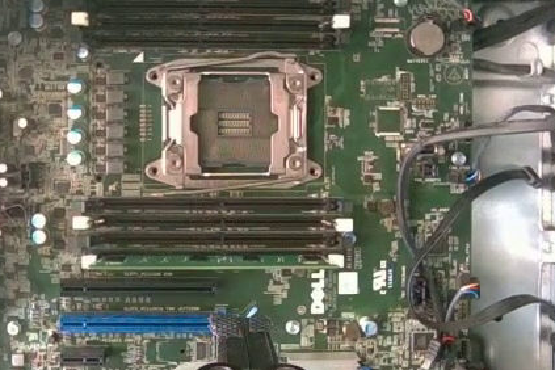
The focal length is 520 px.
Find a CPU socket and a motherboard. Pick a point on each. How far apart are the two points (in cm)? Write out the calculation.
CPU socket: at (234, 110), depth ≈ 30.8 cm
Motherboard: at (175, 143), depth ≈ 30.5 cm
Gap across the image ≈ 4.0 cm
Depth gap = 30.8 − 30.5 = 0.3 cm
Distance = √(gap across the image² + depth gap²) = √(4.0² + 0.3²) = 4.0 cm
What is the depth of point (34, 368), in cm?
30.9
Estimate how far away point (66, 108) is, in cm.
30.9
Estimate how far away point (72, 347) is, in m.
0.31
